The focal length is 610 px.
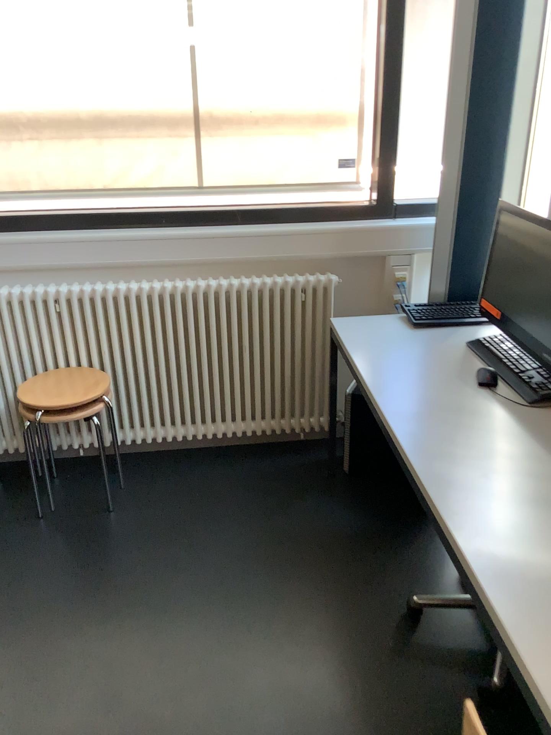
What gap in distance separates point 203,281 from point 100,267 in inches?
17.0

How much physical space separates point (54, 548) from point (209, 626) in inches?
28.3

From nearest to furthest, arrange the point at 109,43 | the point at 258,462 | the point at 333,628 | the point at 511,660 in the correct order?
the point at 511,660, the point at 333,628, the point at 109,43, the point at 258,462

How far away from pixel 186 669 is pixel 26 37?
2.38 metres

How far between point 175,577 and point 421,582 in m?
0.85

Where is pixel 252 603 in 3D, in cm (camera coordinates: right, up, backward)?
(-7, -80, -202)

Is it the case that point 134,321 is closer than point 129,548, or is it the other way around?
point 129,548

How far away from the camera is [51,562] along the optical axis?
2203 millimetres

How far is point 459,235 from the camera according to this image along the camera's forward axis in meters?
2.35

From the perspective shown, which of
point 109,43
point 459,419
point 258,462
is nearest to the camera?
point 459,419

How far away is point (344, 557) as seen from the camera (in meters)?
2.21

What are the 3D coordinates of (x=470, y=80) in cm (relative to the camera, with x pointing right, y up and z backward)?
(69, 98, -213)

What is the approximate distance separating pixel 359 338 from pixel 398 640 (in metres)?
1.00

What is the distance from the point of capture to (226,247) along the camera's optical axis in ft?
8.30

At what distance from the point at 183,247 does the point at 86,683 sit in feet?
5.27

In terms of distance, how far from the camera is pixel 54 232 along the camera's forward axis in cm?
244

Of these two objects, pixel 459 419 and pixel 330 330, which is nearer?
pixel 459 419

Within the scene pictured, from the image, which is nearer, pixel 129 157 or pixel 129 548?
pixel 129 548

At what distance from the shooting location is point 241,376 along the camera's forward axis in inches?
107

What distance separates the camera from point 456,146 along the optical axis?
224cm

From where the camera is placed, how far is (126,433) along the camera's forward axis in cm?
277

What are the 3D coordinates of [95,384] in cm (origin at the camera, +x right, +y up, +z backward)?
(-73, -10, -246)

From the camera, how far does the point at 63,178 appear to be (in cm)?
260
